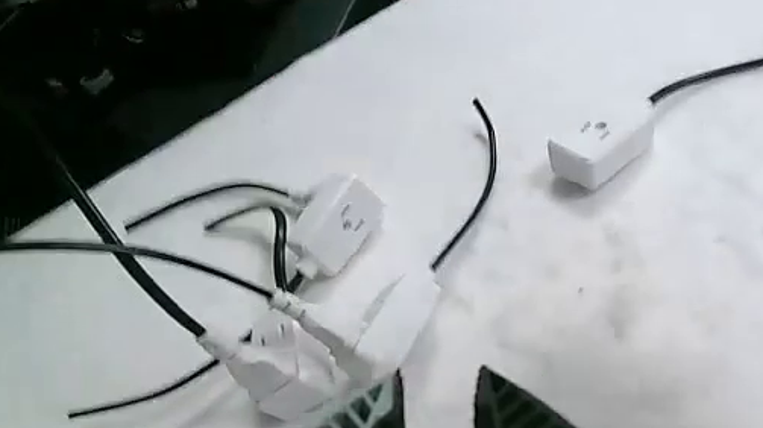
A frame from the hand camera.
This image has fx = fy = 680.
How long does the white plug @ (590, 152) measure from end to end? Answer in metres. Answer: 0.051 metres
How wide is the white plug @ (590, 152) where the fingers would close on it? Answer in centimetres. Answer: 2.7 centimetres
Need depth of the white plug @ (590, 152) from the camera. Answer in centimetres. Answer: 31.7 centimetres
